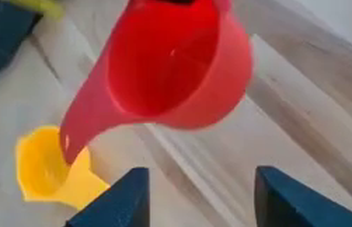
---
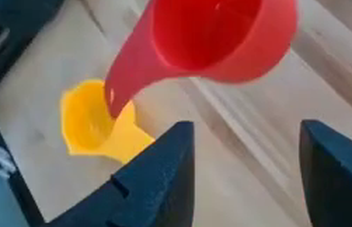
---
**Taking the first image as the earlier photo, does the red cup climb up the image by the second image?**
yes

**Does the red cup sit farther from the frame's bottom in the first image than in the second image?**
no

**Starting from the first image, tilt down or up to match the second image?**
down

